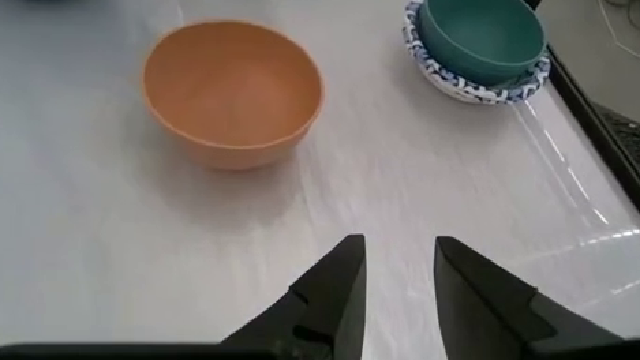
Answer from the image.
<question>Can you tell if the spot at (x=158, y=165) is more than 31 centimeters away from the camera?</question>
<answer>yes</answer>
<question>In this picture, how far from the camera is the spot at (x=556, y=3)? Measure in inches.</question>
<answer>approx. 89.0 inches</answer>
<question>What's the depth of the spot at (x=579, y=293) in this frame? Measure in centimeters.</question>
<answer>approx. 41.6 centimeters</answer>
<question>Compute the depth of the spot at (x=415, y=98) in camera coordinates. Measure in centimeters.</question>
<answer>approx. 52.0 centimeters</answer>
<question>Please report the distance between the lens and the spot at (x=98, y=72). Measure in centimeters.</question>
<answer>approx. 44.9 centimeters</answer>
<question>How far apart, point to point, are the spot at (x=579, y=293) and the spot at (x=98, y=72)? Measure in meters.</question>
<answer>approx. 0.522 meters</answer>
